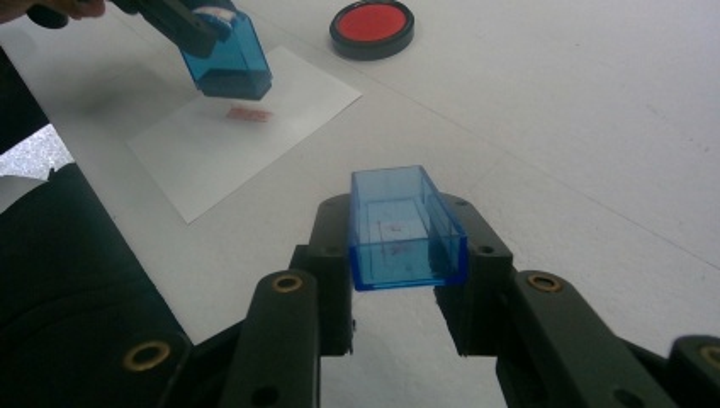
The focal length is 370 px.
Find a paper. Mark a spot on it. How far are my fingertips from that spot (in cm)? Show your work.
Where the fingertips would meet: pixel (388, 224), depth ≈ 11.2 cm
Paper: pixel (206, 148), depth ≈ 25.9 cm
Forward = object depth - fingertip depth = 25.9 - 11.2 = 14.7 cm
Right of the fingertips ≈ -11.7 cm
Down from the fingertips ≈ -4.5 cm
Total distance = √(forward² + right² + down²) = √(14.7² + (-11.7)² + (-4.5)²) = 19.3 cm
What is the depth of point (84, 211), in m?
0.250
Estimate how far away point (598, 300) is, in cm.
17.0
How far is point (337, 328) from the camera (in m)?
0.077
